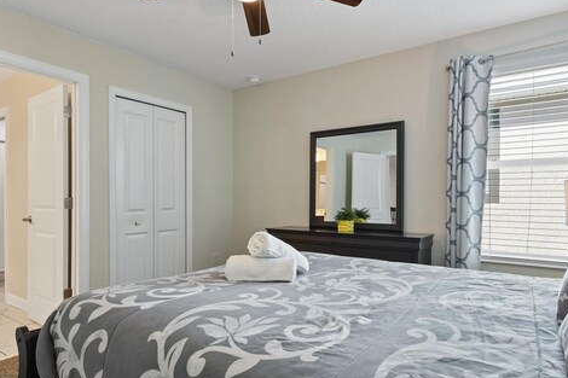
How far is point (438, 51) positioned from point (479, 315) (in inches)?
104

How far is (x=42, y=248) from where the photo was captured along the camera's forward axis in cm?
357

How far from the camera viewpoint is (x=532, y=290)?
153cm

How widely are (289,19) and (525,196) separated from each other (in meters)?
2.31

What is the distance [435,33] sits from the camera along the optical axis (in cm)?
301

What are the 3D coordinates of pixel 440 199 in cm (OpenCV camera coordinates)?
(137, 9, 317)

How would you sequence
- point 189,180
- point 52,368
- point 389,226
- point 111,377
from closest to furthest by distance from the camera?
1. point 111,377
2. point 52,368
3. point 389,226
4. point 189,180

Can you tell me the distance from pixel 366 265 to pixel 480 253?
4.63 feet

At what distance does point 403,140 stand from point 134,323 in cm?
280

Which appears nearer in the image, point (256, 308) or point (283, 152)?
point (256, 308)

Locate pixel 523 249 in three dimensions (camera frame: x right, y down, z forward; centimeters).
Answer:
(190, 48, 286)

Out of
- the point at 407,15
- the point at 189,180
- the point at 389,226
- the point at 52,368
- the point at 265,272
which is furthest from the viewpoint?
the point at 189,180

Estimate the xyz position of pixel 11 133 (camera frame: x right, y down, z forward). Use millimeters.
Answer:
(-2941, -604, 4189)

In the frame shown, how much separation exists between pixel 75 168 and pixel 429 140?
306 cm

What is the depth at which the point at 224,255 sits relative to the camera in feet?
15.2

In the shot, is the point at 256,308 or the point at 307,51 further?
the point at 307,51

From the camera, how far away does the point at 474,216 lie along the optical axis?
2901 millimetres

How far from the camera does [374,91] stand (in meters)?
3.59

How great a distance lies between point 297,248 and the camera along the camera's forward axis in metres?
3.62

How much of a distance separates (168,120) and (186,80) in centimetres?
52

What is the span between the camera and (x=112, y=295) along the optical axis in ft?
4.81

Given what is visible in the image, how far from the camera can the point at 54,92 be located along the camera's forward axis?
11.1 ft

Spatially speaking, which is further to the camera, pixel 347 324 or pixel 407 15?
pixel 407 15
